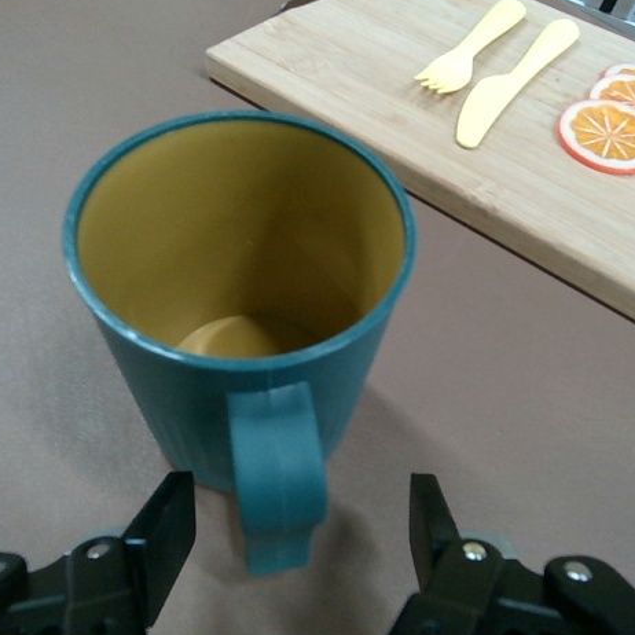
Which way should a virtual pan shift the view, left or right, so that the bamboo cutting board at pixel (536, 184) drifts toward the centre?
right
If a scanner moves across this frame left to right, which of the teal cup at pixel (241, 301) or the yellow knife at pixel (516, 83) gets scanned earlier?
the teal cup
If detections are sorted by top-left-origin y in descending order, which comes first, the teal cup at pixel (241, 301) or the yellow knife at pixel (516, 83)?
the teal cup
The gripper is over the teal cup at pixel (241, 301) and must go to the yellow knife at pixel (516, 83). Which way across the image should it move, right or left?
right
